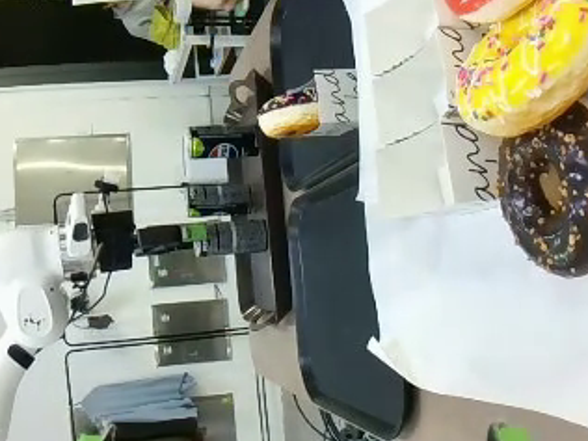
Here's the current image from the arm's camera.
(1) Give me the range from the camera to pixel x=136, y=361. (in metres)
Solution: About 3.387 metres
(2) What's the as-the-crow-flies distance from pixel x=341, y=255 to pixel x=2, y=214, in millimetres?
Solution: About 2958 millimetres
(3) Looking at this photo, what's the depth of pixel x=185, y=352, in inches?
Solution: About 135.7 inches
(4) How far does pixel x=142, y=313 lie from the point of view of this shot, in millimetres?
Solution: About 3399 millimetres
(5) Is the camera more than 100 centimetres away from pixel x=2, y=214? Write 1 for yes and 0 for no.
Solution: 1
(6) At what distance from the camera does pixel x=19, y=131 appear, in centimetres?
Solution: About 325.0 centimetres
